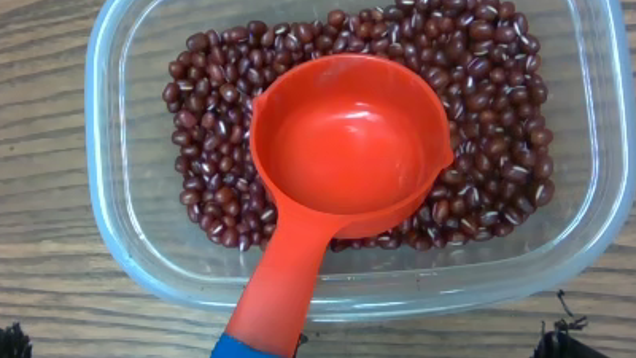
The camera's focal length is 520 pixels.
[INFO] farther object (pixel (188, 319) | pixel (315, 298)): pixel (188, 319)
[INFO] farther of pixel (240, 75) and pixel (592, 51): pixel (240, 75)
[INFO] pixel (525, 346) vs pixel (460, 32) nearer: pixel (460, 32)
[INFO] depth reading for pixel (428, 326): 21.7cm
